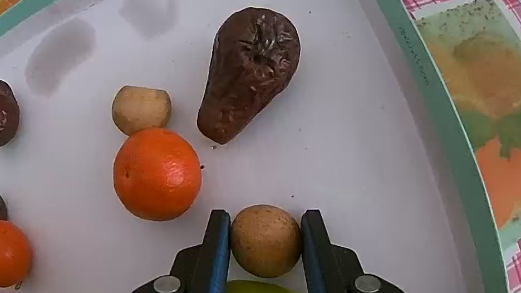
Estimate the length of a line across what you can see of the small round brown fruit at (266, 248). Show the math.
True span ≈ 2.6 cm
Endpoints: (266, 204), (266, 278)
Apparent span = 278 − 204 = 74 px
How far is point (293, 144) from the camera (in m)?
0.138
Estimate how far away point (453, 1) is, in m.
0.147
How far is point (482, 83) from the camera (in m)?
0.134
